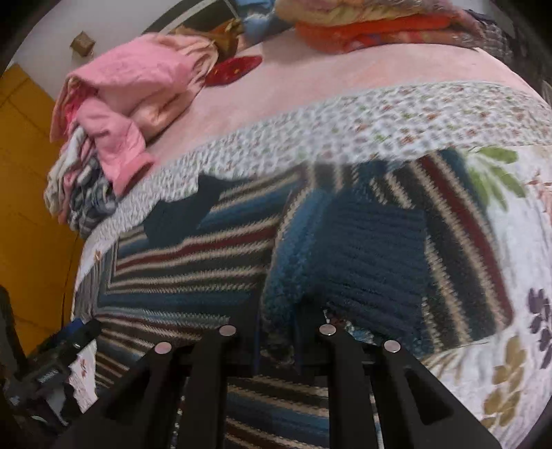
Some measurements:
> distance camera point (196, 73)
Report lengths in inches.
23.6 in.
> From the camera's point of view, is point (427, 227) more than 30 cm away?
No.
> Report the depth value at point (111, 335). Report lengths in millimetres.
265 mm.
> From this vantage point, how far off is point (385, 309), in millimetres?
94 mm.
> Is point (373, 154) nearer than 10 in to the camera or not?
Yes.
